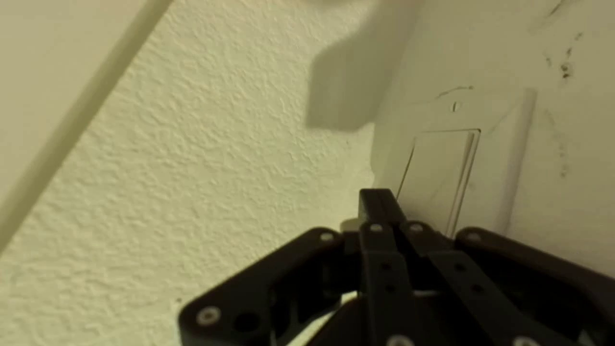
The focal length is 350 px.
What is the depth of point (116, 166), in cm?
13.9
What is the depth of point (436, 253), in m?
0.104
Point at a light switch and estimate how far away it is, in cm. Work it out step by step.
Location: (434, 181)
Opposite edges: (407, 167), (466, 183)
Apparent size = sqrt((466 - 407)^2 + (183 - 167)^2) = 61 px
True size: about 3.3 cm
Depth = focal length * true size / apparent size = 350 * 3.3 / 61 = 18.9 cm
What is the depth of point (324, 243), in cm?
11.5
